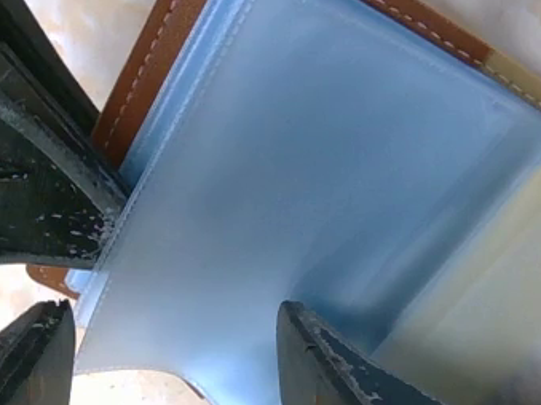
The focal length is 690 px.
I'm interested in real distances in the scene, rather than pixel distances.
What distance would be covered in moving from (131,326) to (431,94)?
0.078 metres

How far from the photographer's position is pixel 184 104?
0.132 m

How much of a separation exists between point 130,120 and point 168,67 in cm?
1.3

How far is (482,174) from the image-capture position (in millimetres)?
135

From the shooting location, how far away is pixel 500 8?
13.9 cm

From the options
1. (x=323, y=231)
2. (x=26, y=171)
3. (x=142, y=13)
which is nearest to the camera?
(x=26, y=171)

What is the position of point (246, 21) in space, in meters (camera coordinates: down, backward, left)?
(-0.033, -0.128, 0.005)

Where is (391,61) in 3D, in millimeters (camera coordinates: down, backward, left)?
(-27, -135, -22)

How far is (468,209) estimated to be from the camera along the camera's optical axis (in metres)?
0.137

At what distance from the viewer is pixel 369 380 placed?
100 mm

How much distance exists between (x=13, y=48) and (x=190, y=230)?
0.164ft

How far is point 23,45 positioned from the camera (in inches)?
5.06

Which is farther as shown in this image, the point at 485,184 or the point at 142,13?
the point at 142,13

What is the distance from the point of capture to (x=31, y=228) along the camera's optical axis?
5.33 inches

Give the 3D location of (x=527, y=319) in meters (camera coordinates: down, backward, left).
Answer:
(0.022, -0.132, -0.047)

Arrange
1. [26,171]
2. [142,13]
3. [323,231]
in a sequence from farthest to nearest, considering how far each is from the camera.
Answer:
1. [142,13]
2. [323,231]
3. [26,171]

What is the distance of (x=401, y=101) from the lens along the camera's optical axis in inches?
5.36

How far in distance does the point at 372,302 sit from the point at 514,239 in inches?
1.23

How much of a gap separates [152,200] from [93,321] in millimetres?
31

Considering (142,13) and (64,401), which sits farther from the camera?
(142,13)

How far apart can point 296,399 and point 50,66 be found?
79mm

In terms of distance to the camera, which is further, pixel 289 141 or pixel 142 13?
pixel 142 13

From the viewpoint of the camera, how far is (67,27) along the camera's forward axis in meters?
0.203
